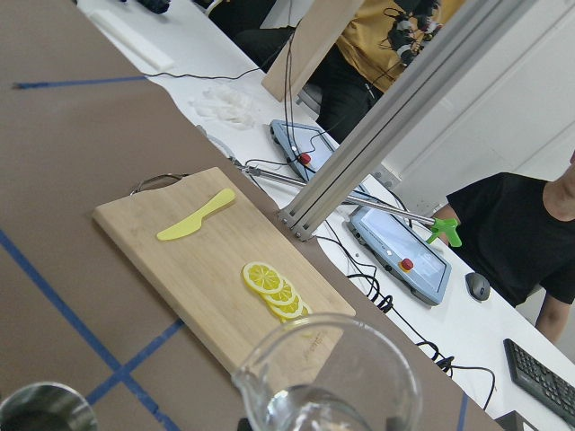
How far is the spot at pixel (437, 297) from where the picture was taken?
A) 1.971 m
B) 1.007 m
B
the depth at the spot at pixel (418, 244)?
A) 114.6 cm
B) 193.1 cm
A
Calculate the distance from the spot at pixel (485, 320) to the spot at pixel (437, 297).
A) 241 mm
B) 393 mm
A
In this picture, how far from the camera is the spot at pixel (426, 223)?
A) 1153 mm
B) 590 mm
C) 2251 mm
A
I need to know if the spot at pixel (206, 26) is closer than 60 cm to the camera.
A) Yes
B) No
B
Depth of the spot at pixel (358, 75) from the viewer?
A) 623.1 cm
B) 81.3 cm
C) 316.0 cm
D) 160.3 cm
D
